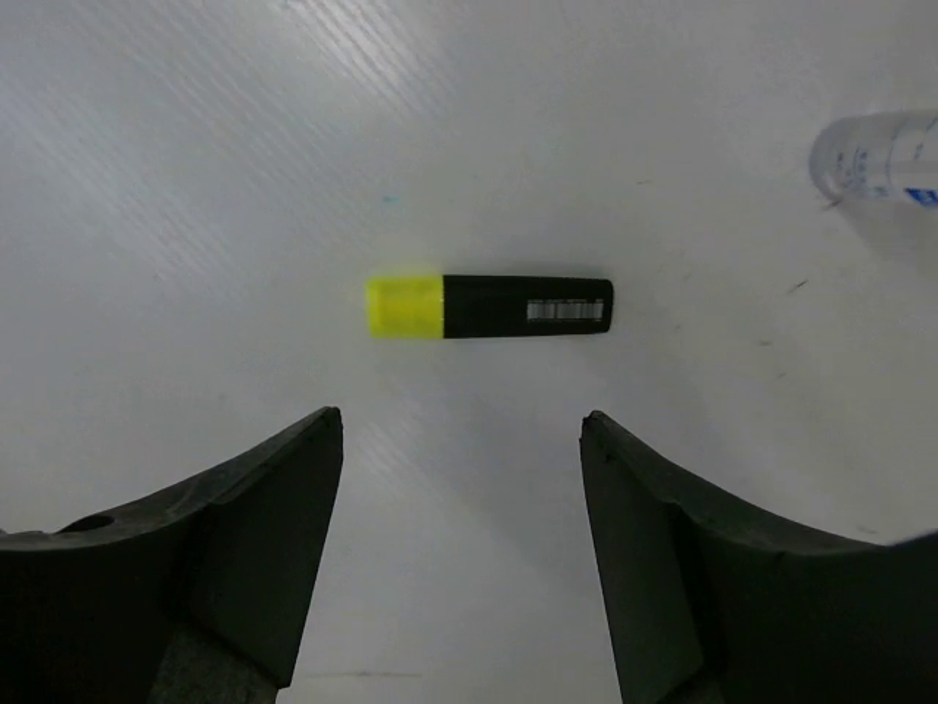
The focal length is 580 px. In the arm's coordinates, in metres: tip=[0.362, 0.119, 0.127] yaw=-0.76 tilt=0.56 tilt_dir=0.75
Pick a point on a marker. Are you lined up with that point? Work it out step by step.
Marker: pixel (437, 307)
Where the gripper would land: (460, 321)
Error right in the image ≈ -0.009 m
Error up in the image ≈ 0.007 m
Image right, in the arm's axes = (cos(yaw), sin(yaw)) = (cos(-0.76), sin(-0.76)) = (0.725, -0.689)
Image up, in the arm's axes = (-sin(yaw), cos(yaw)) = (0.689, 0.725)
Move = error right × image right + error up × image up = -0.009 × (0.725, -0.689) + 0.007 × (0.689, 0.725) = (-0.002, 0.011) m
Goal = tip + move = (0.362, 0.119) + (-0.002, 0.011) = (0.360, 0.130) m
Distance to move = √((-0.002)² + 0.011²) = 0.011 m
Lined up (within 0.02 m)? 0.011 < 0.02, so yes
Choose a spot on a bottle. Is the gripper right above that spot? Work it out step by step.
Bottle: pixel (874, 157)
Where the gripper would land: (460, 321)
Error right in the image ≈ 0.149 m
Error up in the image ≈ 0.066 m
Image right, in the arm's axes = (cos(yaw), sin(yaw)) = (cos(-0.76), sin(-0.76)) = (0.725, -0.689)
Image up, in the arm's axes = (-sin(yaw), cos(yaw)) = (0.689, 0.725)
Move = error right × image right + error up × image up = 0.149 × (0.725, -0.689) + 0.066 × (0.689, 0.725) = (0.153, -0.055) m
Goal = tip + move = (0.362, 0.119) + (0.153, -0.055) = (0.515, 0.064) m
Distance to move = √(0.153² + (-0.055)²) = 0.163 m
Lined up (within 0.02 m)? 0.163 ≥ 0.02, so no
